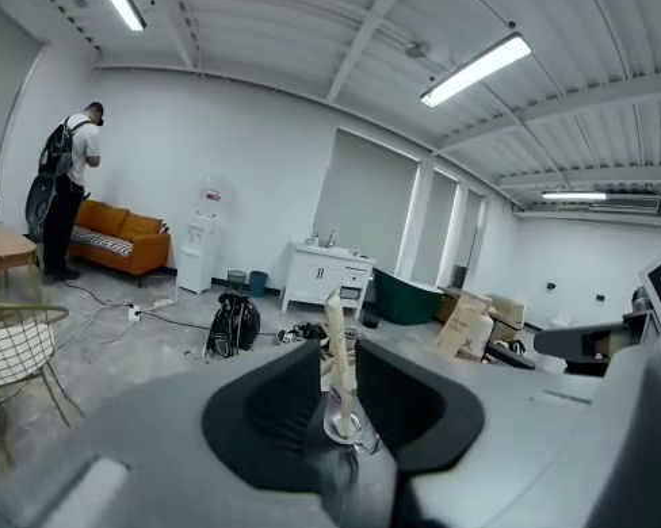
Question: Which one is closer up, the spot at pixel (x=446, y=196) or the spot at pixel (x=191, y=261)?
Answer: spot at pixel (x=191, y=261)

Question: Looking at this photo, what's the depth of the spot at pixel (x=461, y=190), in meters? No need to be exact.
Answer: 3.4

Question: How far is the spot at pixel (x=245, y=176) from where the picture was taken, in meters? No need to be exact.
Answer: 2.4

